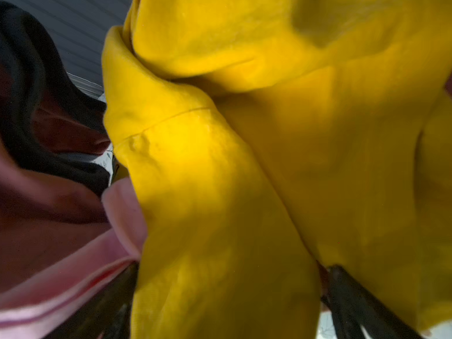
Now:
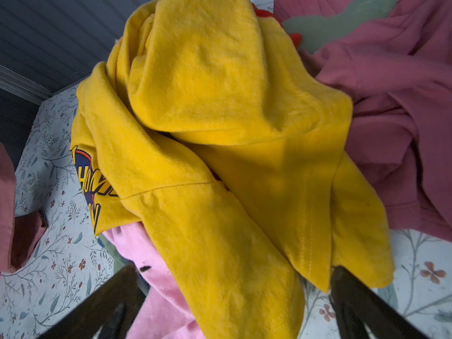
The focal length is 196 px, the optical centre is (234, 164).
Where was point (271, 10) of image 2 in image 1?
out of view
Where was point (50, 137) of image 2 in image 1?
hidden
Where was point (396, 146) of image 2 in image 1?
out of view
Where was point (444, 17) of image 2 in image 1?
out of view
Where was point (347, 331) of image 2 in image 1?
on the gripper
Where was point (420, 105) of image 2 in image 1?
out of view
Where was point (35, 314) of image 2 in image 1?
hidden
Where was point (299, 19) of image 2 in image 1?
out of view
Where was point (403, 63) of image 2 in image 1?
out of view
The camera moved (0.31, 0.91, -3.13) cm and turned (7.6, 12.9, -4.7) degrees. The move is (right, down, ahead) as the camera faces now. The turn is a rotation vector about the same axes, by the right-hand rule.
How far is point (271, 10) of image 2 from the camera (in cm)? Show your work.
Same point in image 1: out of view, so can't triangulate
Estimated depth ≈ 30.6 cm
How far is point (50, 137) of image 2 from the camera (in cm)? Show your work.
Same point in image 1: hidden, so can't triangulate
Estimated depth ≈ 55.3 cm
